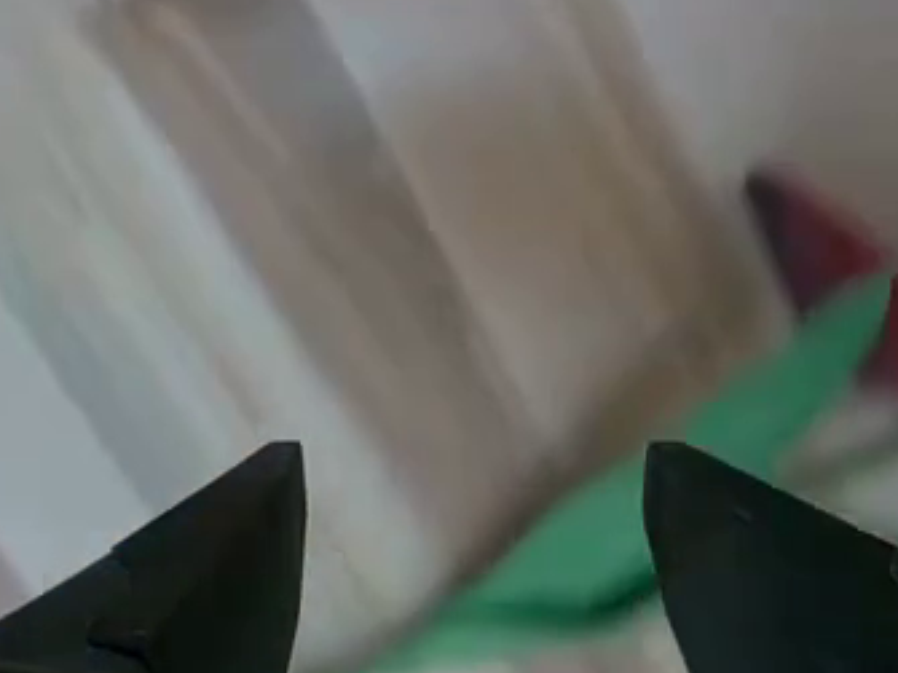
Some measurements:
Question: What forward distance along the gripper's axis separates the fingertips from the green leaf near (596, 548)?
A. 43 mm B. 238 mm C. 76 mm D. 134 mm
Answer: A

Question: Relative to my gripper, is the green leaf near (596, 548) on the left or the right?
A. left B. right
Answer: B

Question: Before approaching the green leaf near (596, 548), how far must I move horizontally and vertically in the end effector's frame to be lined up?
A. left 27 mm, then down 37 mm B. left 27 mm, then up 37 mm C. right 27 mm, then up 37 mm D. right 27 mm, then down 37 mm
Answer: D

